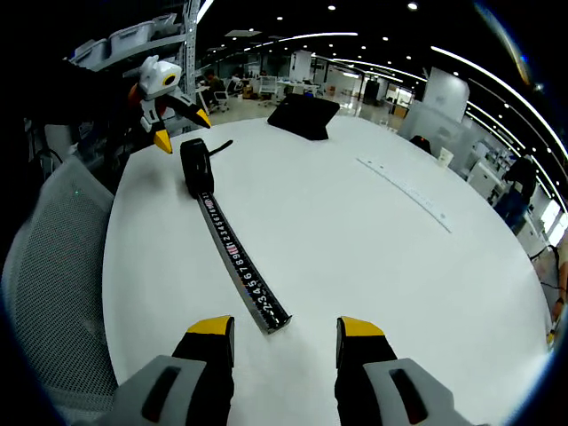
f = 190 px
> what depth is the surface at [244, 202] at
Maybe 279 mm.
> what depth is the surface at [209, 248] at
Maybe 219 mm.
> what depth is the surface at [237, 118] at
Maybe 2844 mm.
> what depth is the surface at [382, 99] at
Maybe 4185 mm.
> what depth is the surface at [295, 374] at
Maybe 133 mm.
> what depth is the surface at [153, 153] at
Maybe 442 mm.
